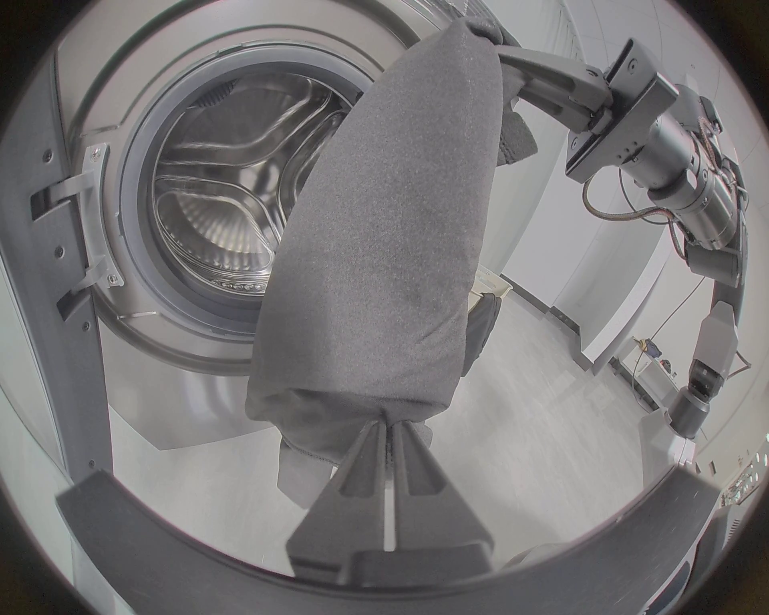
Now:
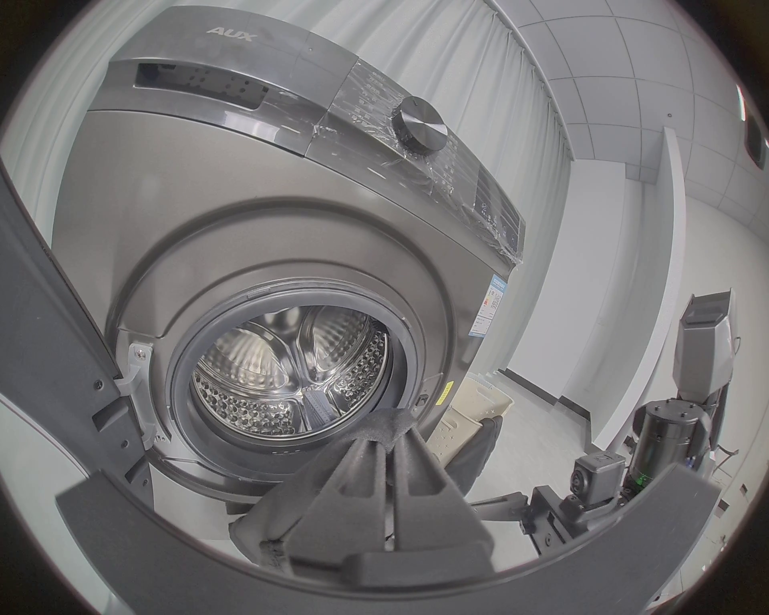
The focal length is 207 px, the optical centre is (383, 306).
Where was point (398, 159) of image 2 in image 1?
out of view
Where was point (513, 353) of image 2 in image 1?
[510, 255]
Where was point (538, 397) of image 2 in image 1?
[531, 304]
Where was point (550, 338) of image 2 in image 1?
[547, 246]
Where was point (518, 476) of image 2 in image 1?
[513, 368]
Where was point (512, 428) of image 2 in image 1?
[506, 326]
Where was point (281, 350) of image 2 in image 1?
[262, 218]
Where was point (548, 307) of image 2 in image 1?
[547, 214]
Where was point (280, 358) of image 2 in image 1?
[262, 228]
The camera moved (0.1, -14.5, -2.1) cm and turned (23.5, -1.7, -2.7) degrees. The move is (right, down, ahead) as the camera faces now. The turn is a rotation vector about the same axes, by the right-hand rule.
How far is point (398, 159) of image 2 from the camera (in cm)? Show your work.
Match in image 1: out of view, so can't triangulate
Estimated depth ~ 16.6 cm
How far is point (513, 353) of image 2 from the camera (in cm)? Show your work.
Match in image 1: (510, 255)
Lens distortion: too large to triangulate
Estimated depth ~ 210.9 cm
